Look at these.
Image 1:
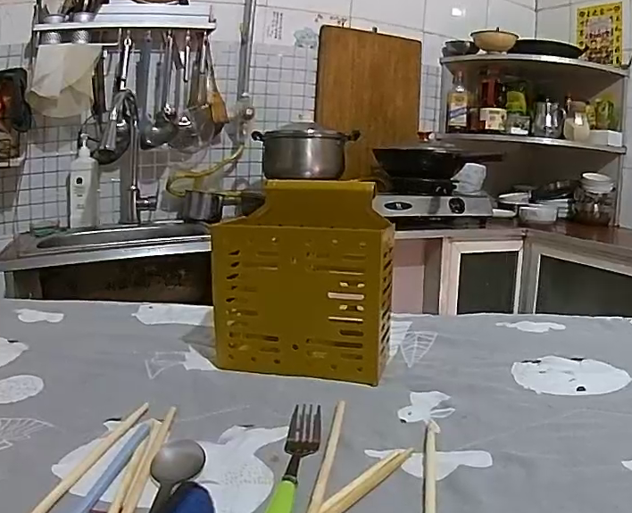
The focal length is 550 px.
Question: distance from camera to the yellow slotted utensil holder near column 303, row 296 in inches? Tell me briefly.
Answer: Its depth is about 18.3 inches.

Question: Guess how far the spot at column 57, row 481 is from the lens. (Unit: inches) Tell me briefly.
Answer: It's about 11.7 inches away.

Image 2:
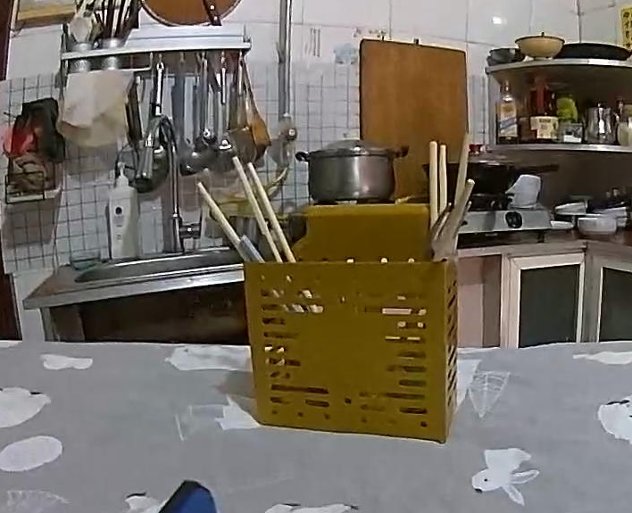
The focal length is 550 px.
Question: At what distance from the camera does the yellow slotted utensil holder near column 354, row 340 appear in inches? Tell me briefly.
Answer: 15.3 inches or so.

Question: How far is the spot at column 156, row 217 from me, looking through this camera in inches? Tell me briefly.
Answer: Maybe 66.5 inches.

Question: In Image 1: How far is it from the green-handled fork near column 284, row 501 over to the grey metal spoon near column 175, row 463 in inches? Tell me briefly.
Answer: Estimated: 3.3 inches.

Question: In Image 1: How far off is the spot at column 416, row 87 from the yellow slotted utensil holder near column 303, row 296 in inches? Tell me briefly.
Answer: Close to 70.8 inches.

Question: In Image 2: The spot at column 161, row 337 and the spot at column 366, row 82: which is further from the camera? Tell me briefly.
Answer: The spot at column 366, row 82 is further away.

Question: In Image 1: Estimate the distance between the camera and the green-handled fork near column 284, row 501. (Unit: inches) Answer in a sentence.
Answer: The camera is 10.5 inches from the green-handled fork near column 284, row 501.

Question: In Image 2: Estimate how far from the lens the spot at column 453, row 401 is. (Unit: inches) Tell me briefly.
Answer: That's 16.1 inches.

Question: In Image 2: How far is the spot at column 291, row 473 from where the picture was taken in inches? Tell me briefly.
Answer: Maybe 13.4 inches.

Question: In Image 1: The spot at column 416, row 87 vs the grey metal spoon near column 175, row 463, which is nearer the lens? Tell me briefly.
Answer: That's the grey metal spoon near column 175, row 463.

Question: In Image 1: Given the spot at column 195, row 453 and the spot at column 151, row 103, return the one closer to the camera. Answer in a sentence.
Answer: It looks like the spot at column 195, row 453 is nearer.

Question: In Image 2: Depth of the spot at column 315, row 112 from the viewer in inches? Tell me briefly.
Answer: Around 71.9 inches.

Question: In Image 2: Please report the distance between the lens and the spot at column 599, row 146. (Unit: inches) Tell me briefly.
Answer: 68.7 inches.

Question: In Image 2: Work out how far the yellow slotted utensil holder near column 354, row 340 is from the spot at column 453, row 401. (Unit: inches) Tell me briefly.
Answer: I get 3.9 inches.

